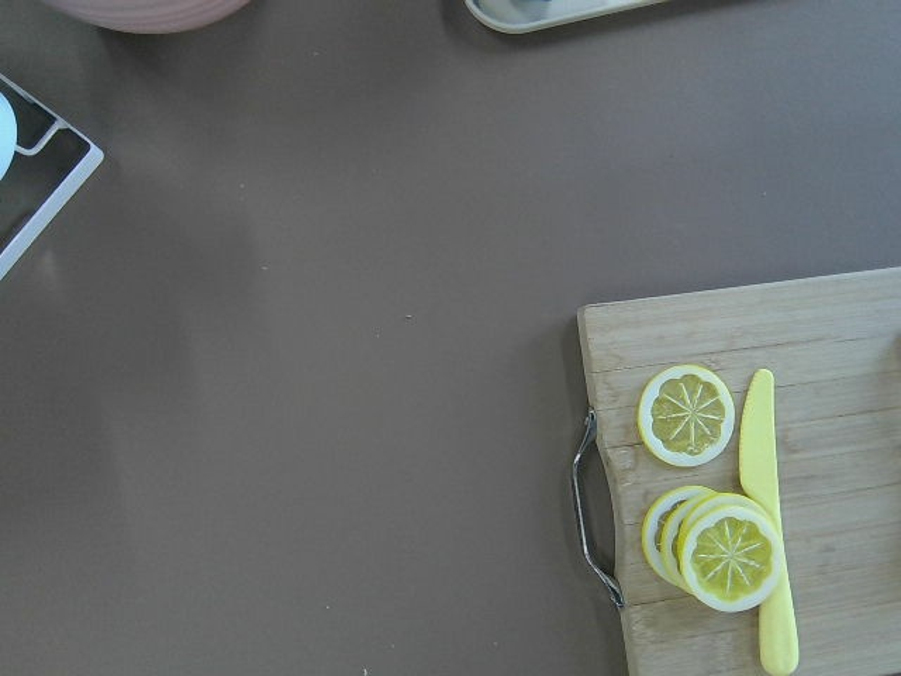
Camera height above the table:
15.4 inches.
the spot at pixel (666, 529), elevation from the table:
0.9 inches.
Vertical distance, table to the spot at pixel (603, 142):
0.0 inches.
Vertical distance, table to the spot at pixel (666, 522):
0.9 inches.
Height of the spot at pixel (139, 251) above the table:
0.0 inches.
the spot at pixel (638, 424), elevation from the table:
0.8 inches.
